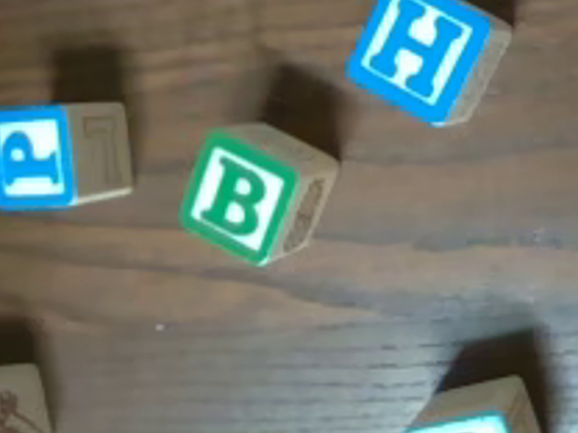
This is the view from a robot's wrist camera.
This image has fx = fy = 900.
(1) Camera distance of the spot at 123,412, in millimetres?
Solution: That's 321 mm.
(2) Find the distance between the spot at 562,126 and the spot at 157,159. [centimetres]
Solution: Straight line: 13.1 cm.
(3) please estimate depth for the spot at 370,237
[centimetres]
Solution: 27.3 cm from the camera.
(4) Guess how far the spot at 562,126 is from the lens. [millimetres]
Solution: The camera is 243 mm from the spot at 562,126.
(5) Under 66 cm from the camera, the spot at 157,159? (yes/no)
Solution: yes
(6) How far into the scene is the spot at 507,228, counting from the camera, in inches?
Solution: The camera is 10.0 in from the spot at 507,228.
